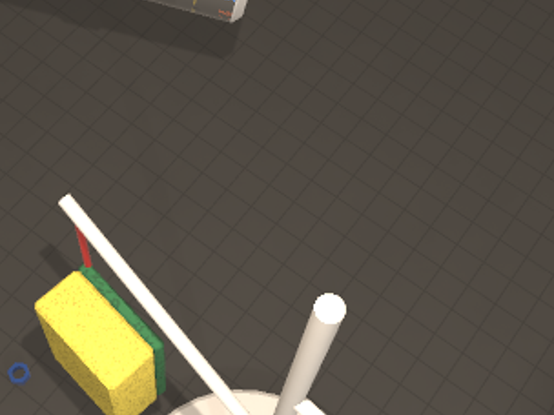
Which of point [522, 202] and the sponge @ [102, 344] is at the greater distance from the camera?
Farther: point [522, 202]
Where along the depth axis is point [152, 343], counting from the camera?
That's 444 mm.
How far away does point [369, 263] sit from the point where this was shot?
It's 684 mm away.
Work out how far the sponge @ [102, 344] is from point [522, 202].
approx 386 mm
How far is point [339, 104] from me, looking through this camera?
739 mm, roughly.
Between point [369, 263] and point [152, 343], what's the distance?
I get 271 mm.
